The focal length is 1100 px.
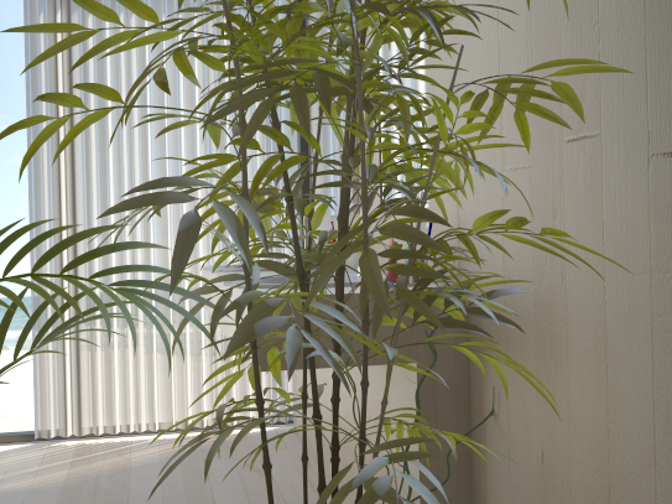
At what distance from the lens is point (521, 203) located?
227 centimetres

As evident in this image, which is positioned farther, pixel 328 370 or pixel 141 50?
pixel 141 50

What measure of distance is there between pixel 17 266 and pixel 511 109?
13486 mm

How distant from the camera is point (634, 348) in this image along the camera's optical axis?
1752 millimetres

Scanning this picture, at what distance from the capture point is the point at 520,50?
7.39 feet

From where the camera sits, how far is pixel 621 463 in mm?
1815

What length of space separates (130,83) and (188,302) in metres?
1.02

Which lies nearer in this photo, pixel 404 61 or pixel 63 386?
pixel 404 61

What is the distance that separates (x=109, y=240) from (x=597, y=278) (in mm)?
3396

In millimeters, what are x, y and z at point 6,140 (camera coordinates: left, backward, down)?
(4355, -14924, -1485)

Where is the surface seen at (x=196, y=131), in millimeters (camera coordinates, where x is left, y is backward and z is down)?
(630, -5021, -545)

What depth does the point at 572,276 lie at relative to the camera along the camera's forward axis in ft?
6.59

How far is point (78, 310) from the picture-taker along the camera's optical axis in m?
1.33

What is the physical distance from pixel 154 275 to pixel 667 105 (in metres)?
3.70

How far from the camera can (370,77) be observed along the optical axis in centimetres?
145

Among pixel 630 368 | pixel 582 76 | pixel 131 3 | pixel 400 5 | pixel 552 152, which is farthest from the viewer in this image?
pixel 552 152

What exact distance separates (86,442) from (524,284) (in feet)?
10.5

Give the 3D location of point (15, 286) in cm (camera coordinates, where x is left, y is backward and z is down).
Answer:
(425, -1498, 46)

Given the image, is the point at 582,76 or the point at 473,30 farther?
the point at 473,30

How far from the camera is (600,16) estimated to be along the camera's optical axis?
6.04ft

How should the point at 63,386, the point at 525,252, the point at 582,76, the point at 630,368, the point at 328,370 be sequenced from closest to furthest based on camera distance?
the point at 630,368 < the point at 582,76 < the point at 525,252 < the point at 328,370 < the point at 63,386

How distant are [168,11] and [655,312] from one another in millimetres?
3763

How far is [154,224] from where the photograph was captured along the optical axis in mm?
5053
